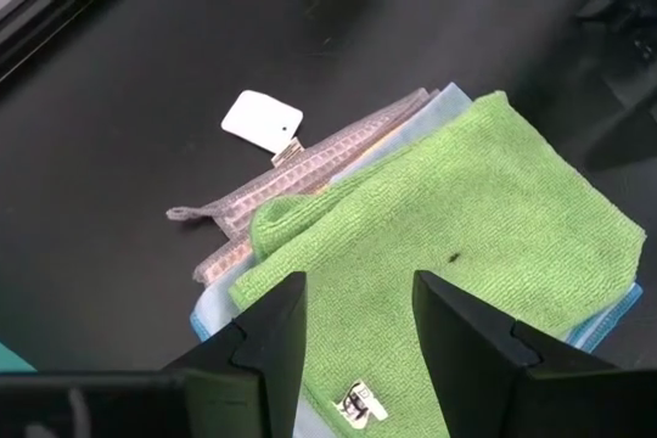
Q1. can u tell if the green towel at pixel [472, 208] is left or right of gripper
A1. right

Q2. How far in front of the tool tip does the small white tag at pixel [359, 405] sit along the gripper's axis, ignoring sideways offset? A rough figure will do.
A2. 5 cm

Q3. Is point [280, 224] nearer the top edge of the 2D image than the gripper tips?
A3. yes

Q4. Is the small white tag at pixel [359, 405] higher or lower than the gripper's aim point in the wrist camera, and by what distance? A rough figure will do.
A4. down by 9 cm

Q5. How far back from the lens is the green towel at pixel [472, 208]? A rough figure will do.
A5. 23 cm

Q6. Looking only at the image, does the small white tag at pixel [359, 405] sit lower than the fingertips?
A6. yes

